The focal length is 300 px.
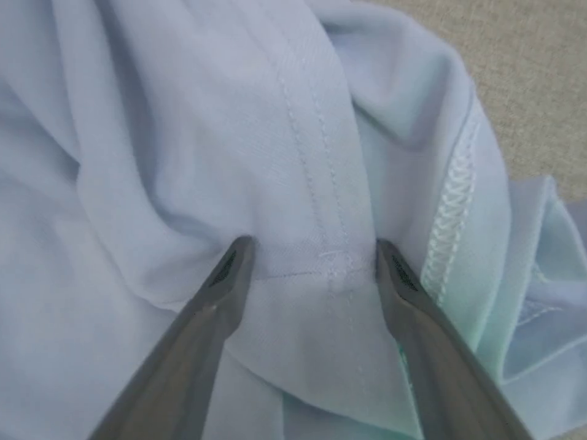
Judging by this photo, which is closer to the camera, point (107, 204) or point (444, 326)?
point (444, 326)

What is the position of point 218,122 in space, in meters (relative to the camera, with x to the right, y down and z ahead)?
(-0.023, -0.030, 0.092)

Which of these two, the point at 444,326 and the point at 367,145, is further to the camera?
the point at 367,145

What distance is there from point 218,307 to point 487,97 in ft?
0.38

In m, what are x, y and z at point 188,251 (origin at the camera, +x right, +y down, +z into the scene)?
(-0.035, 0.011, 0.104)

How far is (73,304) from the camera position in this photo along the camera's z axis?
108mm

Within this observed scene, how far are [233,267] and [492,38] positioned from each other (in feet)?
0.41

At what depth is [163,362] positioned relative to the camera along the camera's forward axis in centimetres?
6.2

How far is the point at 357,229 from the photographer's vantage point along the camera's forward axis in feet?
0.32

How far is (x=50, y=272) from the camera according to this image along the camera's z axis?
109mm

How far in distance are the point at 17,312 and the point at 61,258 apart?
2.5 cm

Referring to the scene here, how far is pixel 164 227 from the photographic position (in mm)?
102

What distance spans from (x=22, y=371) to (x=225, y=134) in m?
0.11

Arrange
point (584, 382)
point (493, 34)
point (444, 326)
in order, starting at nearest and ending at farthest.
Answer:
point (444, 326) < point (584, 382) < point (493, 34)

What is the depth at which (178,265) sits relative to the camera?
103 millimetres

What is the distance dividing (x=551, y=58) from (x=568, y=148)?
35 millimetres

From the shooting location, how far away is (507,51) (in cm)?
10.9

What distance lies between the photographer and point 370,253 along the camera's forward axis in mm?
97

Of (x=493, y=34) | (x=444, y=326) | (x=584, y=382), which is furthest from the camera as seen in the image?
(x=493, y=34)

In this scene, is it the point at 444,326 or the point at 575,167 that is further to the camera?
the point at 575,167

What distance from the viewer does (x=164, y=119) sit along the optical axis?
0.10m

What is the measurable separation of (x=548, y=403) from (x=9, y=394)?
0.18 meters

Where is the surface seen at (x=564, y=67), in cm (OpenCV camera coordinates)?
(10.2, -5.7, 10.7)
